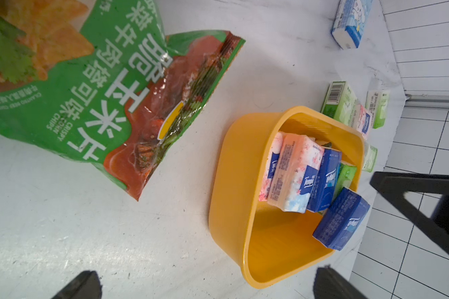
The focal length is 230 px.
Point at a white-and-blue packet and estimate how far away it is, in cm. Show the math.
Location: (351, 13)
Edge pixels: (337, 8), (368, 16)
Apparent size = √((368 − 337)² + (16 − 8)²) = 32 px
True size ≈ 4.7 cm
Distance = focal length × true size ÷ apparent size = 230 × 4.7 ÷ 32 = 33.8 cm
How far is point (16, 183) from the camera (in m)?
0.138
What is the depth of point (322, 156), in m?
0.252
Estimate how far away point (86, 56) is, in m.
0.105
